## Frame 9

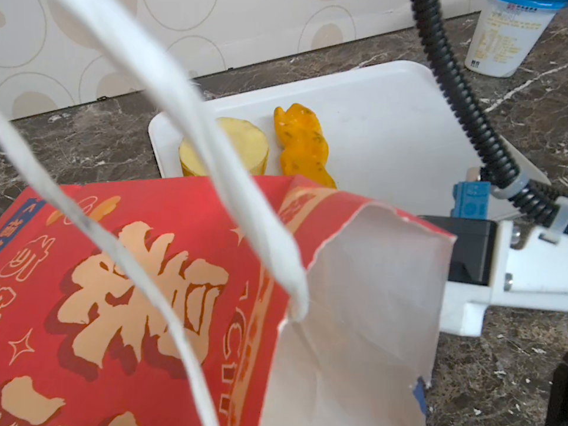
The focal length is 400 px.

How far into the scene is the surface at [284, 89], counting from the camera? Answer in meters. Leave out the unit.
0.538
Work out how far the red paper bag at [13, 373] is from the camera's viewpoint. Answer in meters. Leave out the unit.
0.143
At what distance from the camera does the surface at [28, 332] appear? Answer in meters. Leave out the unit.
0.154
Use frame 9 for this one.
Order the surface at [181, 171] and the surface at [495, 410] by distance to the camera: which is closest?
surface at [495, 410]
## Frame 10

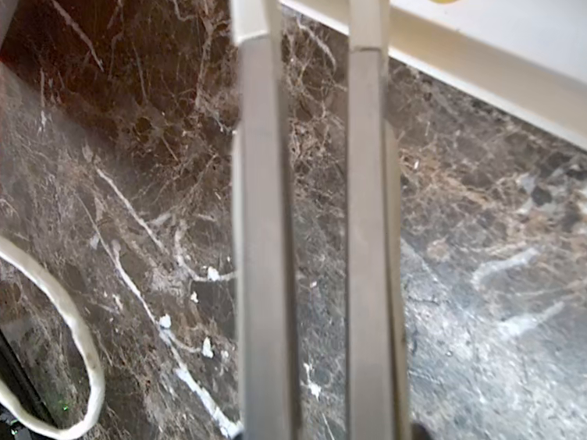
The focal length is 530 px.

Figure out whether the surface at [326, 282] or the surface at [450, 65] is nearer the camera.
surface at [450, 65]
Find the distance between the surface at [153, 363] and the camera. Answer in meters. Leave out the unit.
0.328
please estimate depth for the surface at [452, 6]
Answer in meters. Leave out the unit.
0.152
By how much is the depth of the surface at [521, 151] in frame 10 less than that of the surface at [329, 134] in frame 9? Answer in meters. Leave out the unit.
0.346
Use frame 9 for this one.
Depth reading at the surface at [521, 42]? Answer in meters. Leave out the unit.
0.566
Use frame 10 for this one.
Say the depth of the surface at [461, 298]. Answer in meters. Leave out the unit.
0.172
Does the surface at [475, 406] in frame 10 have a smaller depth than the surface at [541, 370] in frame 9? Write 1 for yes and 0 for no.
1
